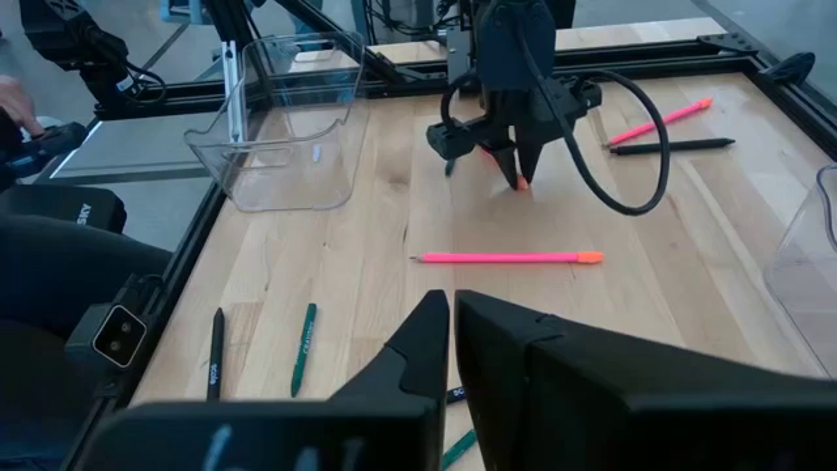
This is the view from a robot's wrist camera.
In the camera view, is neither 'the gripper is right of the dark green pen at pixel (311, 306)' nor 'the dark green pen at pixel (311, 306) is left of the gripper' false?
Yes.
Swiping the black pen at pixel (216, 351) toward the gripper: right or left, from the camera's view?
Right.
